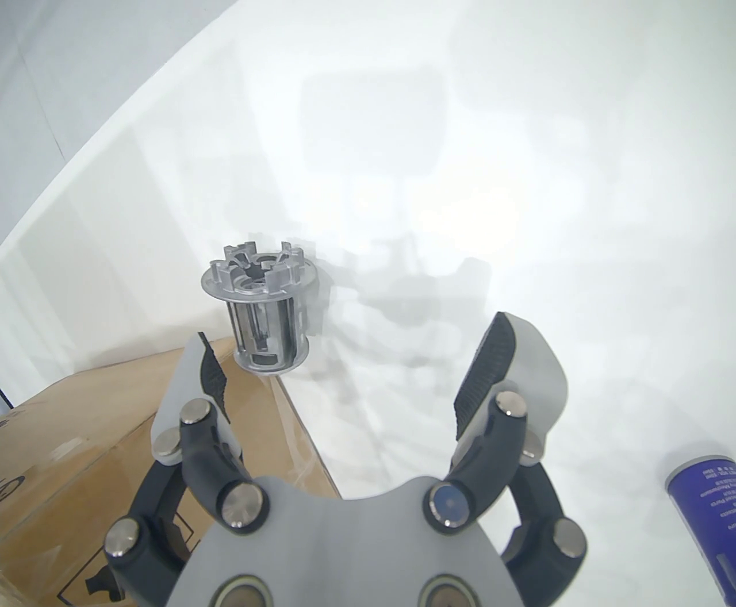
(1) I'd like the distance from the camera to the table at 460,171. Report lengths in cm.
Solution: 12 cm
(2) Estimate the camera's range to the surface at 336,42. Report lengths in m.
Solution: 0.12 m
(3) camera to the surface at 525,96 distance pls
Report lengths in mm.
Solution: 106 mm
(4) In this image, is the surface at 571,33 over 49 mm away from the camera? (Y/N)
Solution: Y
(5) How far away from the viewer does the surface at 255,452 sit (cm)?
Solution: 17 cm
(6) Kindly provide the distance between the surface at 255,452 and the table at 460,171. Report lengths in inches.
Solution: 8 in
